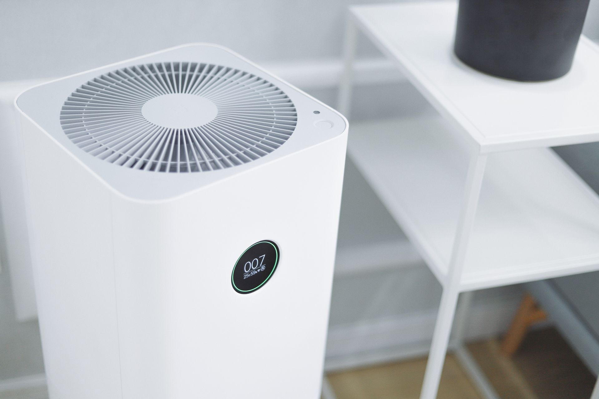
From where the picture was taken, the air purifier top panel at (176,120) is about 941 mm away.
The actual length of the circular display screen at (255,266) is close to 58 mm.
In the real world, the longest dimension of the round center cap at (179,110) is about 74 mm.
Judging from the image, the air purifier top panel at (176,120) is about 305 mm long.
